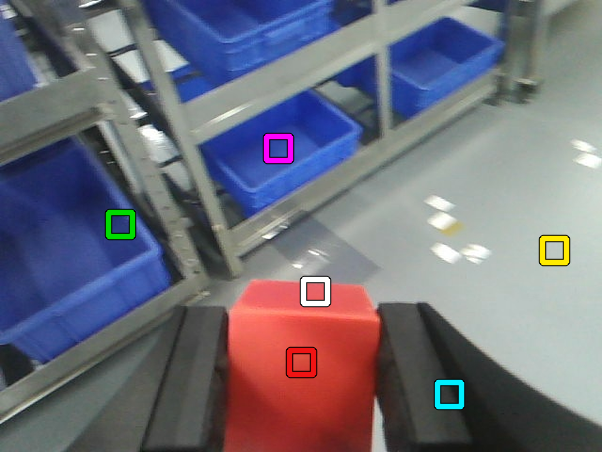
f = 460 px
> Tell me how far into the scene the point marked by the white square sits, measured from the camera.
The camera sees the point marked by the white square at a depth of 12 centimeters.
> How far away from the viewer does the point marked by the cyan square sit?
The distance from the camera to the point marked by the cyan square is 9 centimeters.
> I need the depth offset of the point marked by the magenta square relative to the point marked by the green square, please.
Subtracting the depth of the point marked by the green square from that of the point marked by the magenta square gives 29 centimeters.
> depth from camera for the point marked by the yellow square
The camera sees the point marked by the yellow square at a depth of 127 centimeters.
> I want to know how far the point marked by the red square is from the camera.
The point marked by the red square has a depth from the camera of 11 centimeters.
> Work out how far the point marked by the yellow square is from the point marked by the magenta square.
The Euclidean distance from the point marked by the yellow square to the point marked by the magenta square measures 89 centimeters.
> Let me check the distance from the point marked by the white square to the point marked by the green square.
The point marked by the green square lies at a distance from the point marked by the white square of about 130 centimeters.
